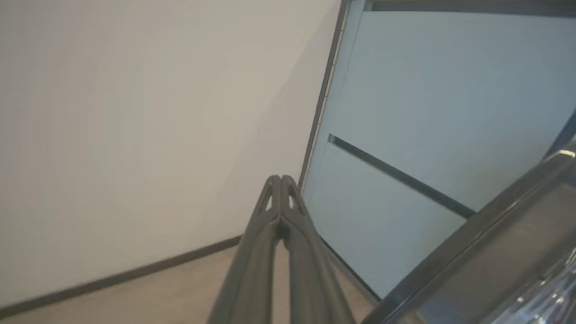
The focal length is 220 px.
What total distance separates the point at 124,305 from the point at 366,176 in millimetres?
811

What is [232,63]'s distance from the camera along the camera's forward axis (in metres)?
0.583

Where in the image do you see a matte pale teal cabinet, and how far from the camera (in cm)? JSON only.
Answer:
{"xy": [427, 90], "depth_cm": 49.0}

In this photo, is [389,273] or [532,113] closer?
[532,113]

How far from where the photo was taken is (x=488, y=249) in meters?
0.126

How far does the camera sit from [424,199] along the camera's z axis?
0.522m

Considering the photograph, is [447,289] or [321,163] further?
[321,163]

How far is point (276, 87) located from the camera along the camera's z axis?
68.8 centimetres

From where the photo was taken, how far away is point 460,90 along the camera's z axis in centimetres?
43.7

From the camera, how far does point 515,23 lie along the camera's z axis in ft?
1.166

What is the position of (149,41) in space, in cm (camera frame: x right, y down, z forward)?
(-29.8, -24.5, 47.0)

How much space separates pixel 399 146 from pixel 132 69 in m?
0.654

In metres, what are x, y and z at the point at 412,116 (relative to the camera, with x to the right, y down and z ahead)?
(0.301, -0.091, 0.524)

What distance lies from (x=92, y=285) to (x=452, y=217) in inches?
39.47

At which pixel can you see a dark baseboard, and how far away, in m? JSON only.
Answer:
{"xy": [113, 281], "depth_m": 0.670}

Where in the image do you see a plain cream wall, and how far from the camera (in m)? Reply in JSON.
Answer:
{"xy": [135, 113], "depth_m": 0.516}

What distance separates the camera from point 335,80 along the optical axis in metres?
0.713

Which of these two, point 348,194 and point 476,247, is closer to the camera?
point 476,247

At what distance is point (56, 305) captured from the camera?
574 millimetres

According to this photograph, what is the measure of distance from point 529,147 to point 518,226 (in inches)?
14.51
